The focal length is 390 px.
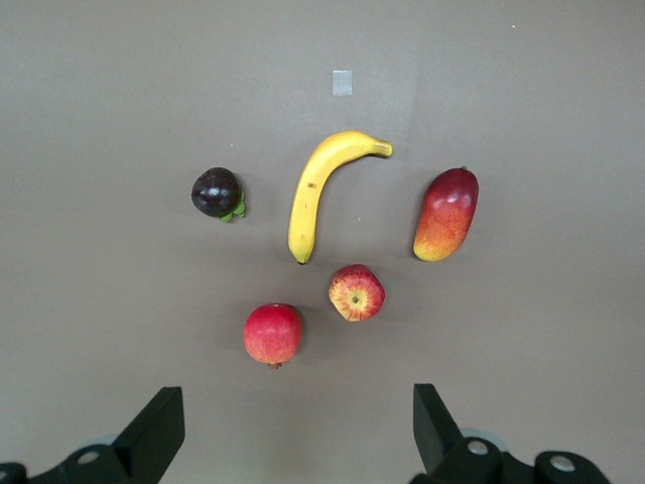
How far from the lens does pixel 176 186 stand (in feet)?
1.723

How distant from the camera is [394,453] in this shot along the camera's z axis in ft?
1.931

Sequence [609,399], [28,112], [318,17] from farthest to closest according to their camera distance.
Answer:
1. [609,399]
2. [28,112]
3. [318,17]

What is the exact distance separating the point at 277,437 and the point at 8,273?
18.27 inches

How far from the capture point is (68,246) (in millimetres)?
551

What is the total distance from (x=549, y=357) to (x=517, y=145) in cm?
29.7

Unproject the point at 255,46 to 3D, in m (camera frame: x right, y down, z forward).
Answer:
(-0.087, -0.249, 0.484)

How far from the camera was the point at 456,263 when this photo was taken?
1.723 ft

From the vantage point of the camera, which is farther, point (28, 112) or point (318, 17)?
point (28, 112)

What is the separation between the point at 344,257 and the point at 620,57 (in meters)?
0.412

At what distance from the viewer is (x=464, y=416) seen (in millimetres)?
570

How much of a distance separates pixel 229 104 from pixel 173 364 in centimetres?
38.1

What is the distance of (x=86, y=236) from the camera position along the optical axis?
54.6 cm

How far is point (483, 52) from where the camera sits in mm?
471

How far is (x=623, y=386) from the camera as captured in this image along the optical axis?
1.796ft

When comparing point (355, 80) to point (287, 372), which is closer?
point (355, 80)

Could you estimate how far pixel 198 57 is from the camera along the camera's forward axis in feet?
1.608

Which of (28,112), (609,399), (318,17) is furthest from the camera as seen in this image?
(609,399)

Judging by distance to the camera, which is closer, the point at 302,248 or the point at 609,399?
the point at 302,248

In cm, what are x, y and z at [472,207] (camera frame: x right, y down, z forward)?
(17.3, -4.6, 45.9)

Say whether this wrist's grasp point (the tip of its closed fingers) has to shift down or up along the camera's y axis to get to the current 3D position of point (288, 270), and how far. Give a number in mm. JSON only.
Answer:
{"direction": "up", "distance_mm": 29}

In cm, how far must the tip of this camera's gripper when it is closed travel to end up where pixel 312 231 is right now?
34.5

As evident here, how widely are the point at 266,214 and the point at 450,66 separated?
0.977ft

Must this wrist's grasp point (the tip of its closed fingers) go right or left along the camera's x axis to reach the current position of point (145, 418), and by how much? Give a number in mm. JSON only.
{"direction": "left", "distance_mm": 47}

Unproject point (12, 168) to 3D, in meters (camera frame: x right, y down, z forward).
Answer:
(-0.430, -0.106, 0.532)

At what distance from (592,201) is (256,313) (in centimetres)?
45.9

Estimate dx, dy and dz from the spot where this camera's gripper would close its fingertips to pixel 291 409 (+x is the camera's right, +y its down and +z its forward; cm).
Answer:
(-4.0, 18.3, 42.0)
